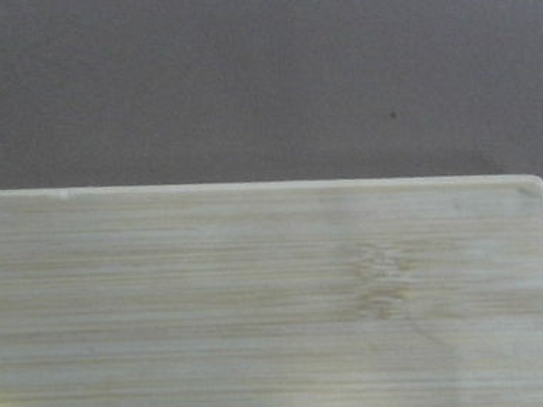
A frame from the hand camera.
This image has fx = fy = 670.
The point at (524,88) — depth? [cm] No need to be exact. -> 18 cm
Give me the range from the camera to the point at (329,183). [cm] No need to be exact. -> 17 cm
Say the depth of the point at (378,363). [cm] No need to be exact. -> 16 cm
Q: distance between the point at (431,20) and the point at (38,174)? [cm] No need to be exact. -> 11 cm
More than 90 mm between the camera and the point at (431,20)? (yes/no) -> Yes
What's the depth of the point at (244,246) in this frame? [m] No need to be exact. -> 0.16 m
